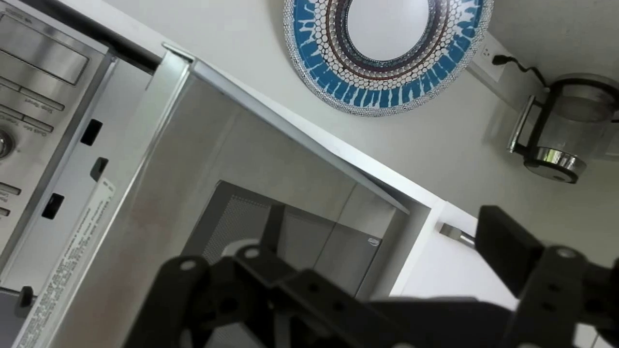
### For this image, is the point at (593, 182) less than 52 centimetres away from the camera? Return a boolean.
False

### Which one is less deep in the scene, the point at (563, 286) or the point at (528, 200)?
The point at (563, 286).

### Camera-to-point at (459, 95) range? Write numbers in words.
Ninety-seven centimetres.

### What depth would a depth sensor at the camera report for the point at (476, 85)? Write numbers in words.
One hundred centimetres.

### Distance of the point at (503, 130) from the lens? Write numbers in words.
One hundred seven centimetres.

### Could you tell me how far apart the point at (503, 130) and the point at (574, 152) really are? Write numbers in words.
Nineteen centimetres.

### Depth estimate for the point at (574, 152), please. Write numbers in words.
One hundred one centimetres.

